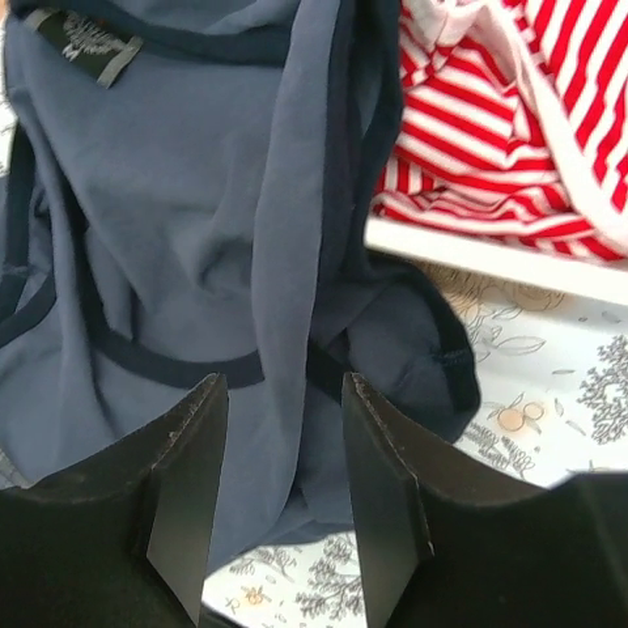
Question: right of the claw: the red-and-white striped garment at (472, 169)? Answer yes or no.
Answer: yes

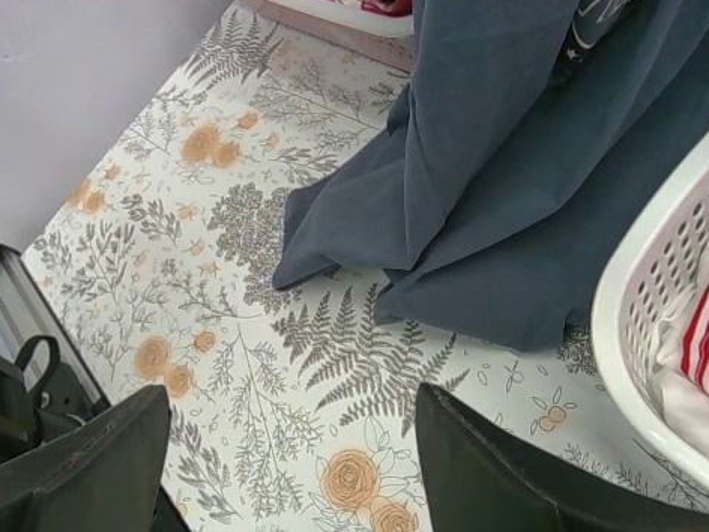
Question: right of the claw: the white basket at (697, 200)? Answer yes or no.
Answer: yes

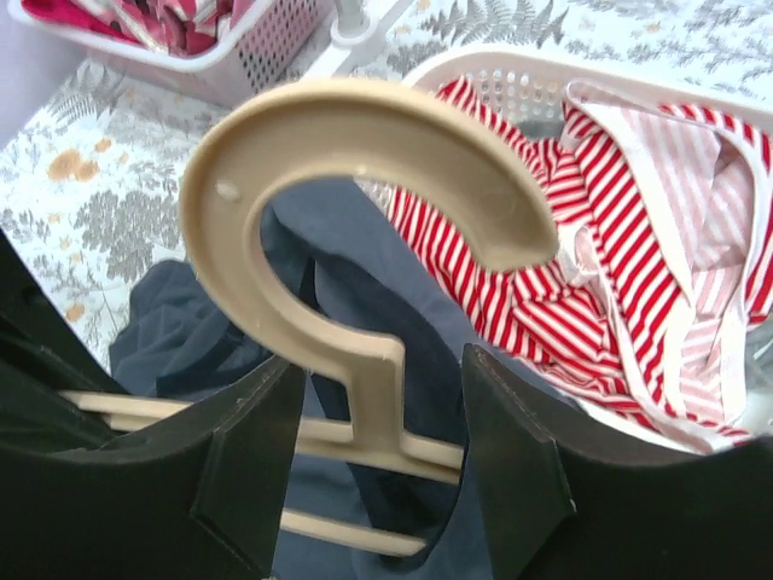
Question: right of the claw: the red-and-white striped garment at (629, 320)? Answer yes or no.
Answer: yes

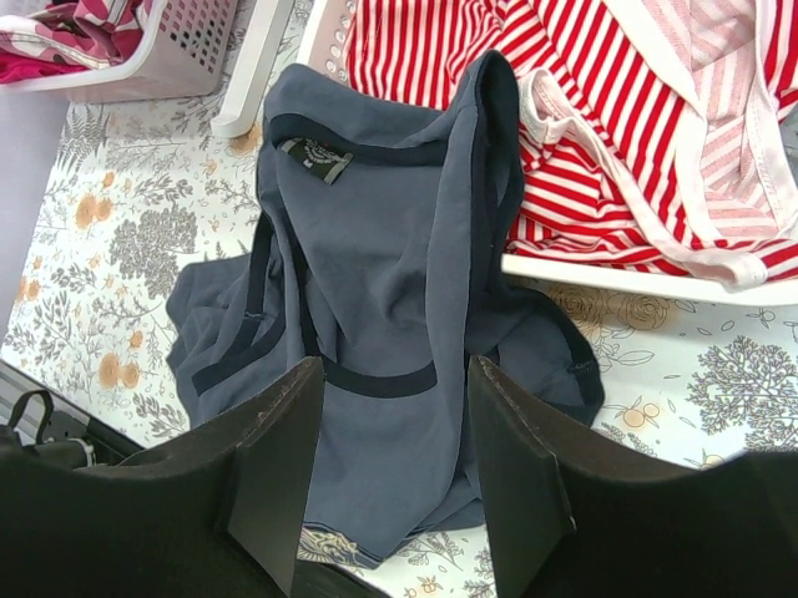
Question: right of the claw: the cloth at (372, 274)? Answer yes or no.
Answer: no

